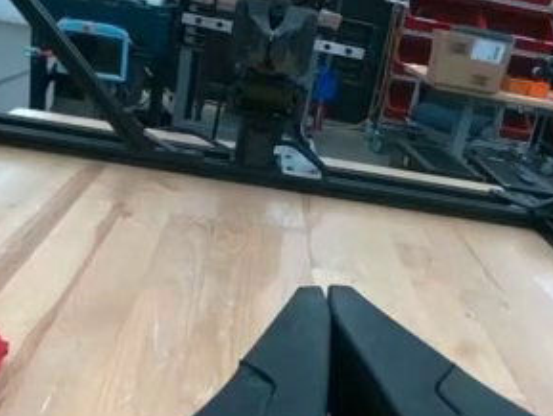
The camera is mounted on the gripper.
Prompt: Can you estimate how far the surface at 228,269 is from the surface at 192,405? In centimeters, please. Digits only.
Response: 17.9

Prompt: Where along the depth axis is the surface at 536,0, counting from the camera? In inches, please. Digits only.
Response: 146.4

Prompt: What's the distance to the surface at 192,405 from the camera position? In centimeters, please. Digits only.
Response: 35.9

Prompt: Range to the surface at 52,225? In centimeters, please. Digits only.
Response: 54.6

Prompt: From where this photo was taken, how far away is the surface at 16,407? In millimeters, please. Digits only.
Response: 332

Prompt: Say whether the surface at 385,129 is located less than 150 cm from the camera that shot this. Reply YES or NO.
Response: NO

